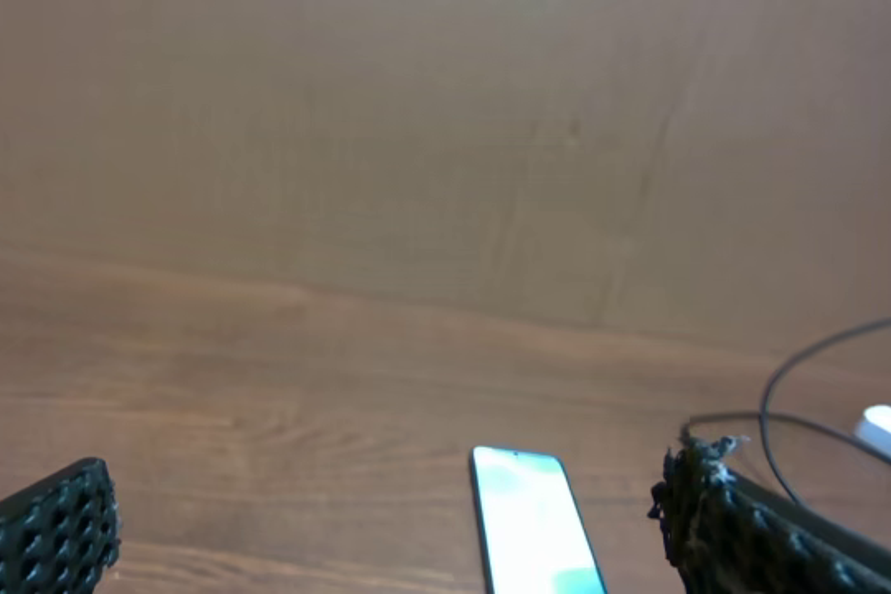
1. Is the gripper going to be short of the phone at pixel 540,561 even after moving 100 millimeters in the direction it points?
yep
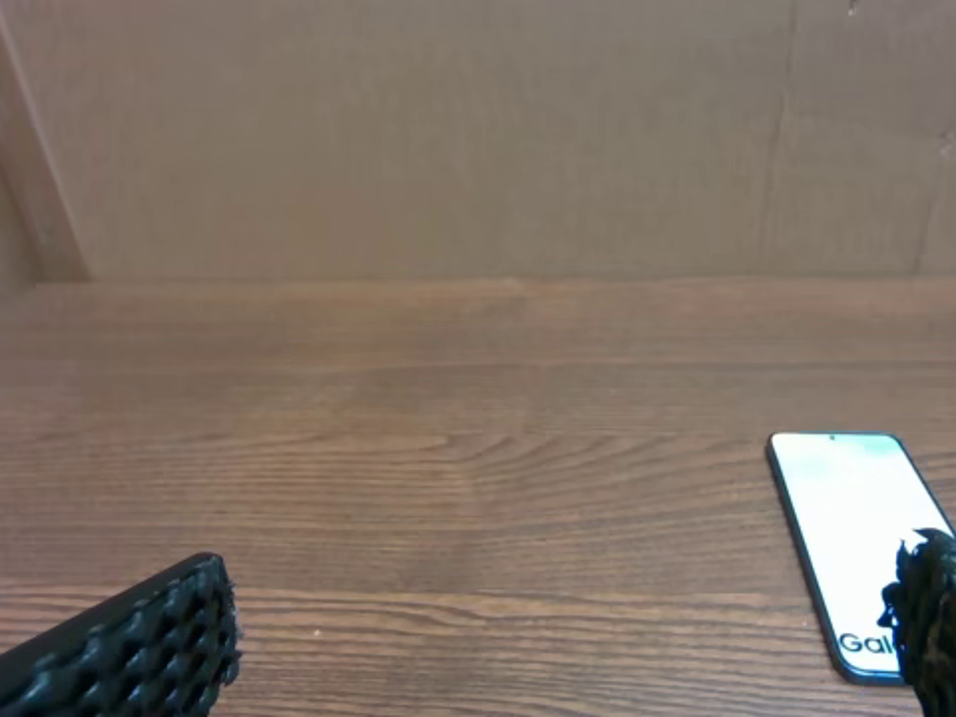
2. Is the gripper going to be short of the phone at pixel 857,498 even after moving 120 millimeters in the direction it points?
yep
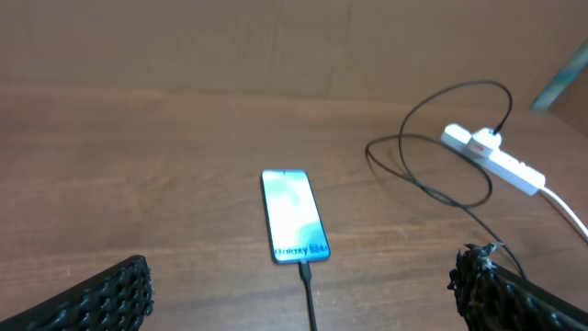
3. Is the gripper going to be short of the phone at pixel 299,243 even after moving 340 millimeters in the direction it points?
nope
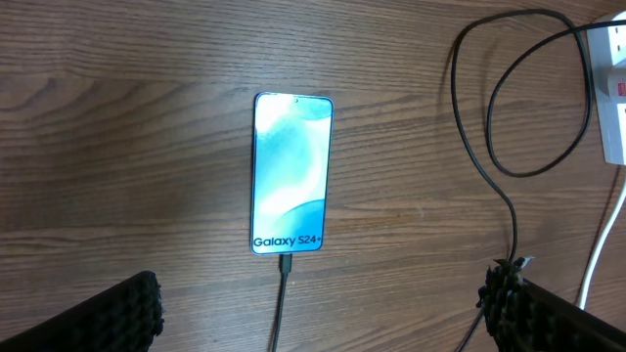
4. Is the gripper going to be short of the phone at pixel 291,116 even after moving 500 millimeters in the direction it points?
nope
